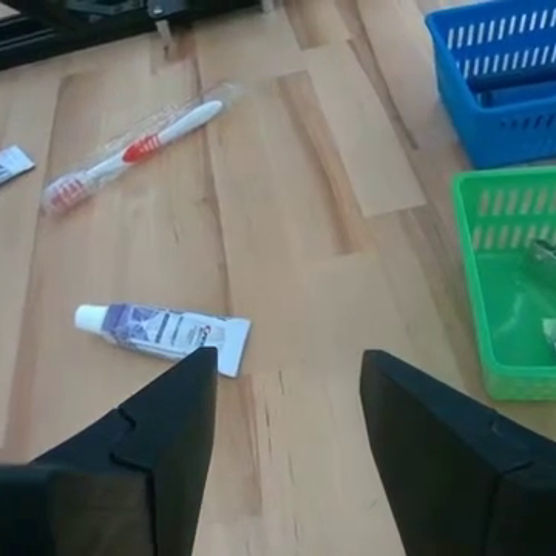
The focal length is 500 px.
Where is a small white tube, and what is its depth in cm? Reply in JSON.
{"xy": [166, 332], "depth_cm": 28.5}
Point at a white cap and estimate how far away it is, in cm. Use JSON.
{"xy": [90, 315], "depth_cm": 29.4}
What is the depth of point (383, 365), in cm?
9.4
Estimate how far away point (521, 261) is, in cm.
28.1
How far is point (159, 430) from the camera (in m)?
0.07
